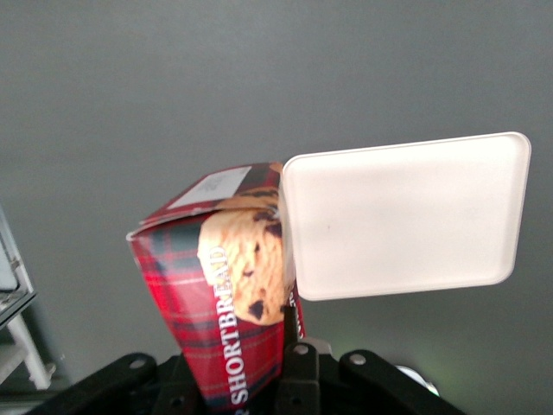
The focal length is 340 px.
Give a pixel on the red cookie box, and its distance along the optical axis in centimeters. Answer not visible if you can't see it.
x=230, y=295, 7.7 cm
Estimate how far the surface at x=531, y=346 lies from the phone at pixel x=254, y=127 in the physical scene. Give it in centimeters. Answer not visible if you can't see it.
not visible
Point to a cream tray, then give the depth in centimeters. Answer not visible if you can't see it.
x=405, y=217, 55.2 cm
